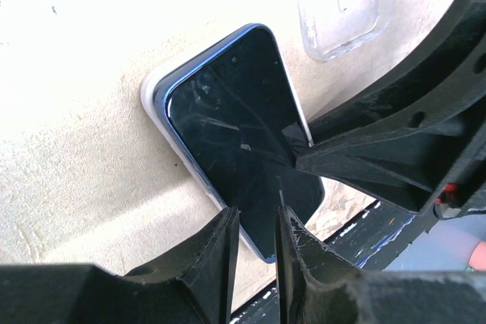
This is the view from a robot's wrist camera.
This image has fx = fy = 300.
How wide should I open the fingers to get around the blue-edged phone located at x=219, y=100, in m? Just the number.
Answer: 0.070
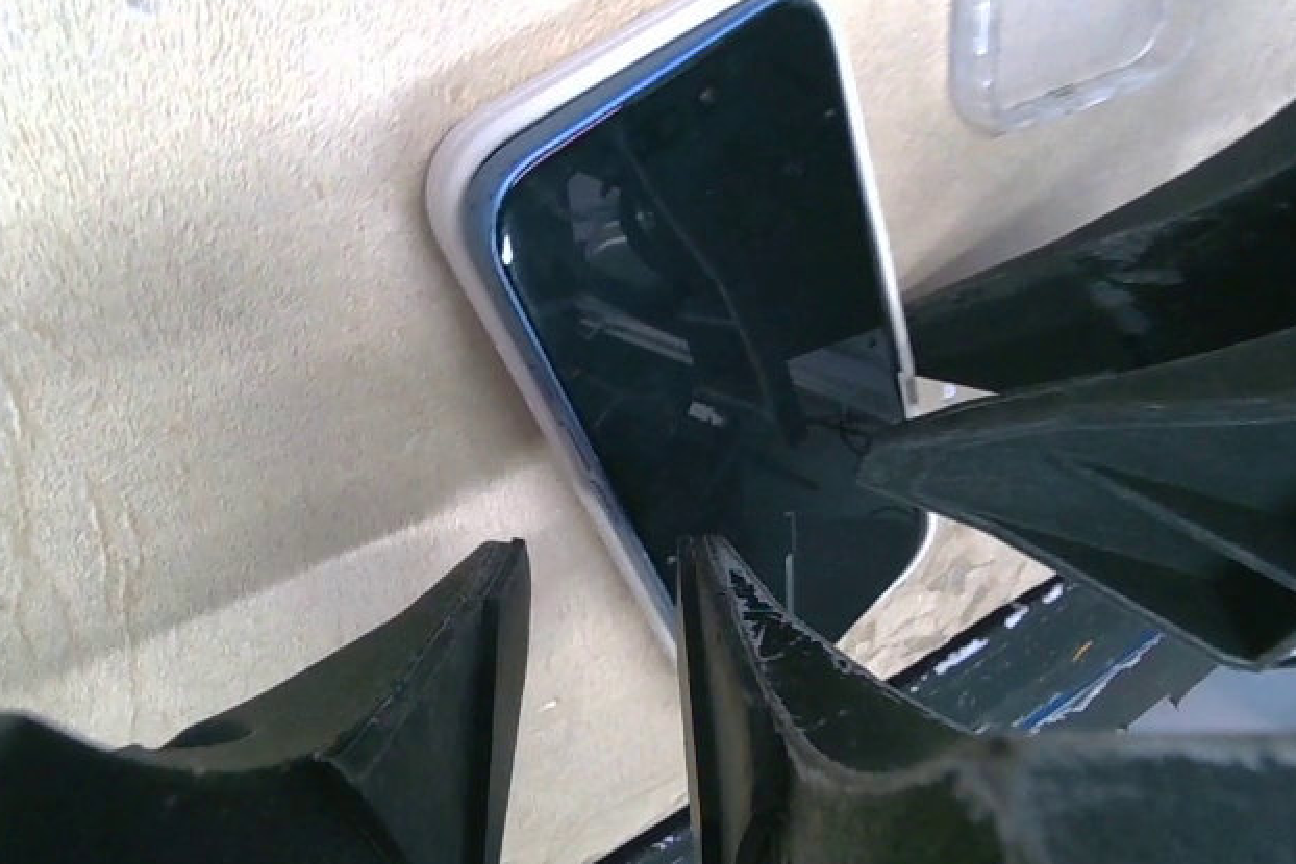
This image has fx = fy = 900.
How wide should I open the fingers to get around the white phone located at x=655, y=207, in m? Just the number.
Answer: 0.073
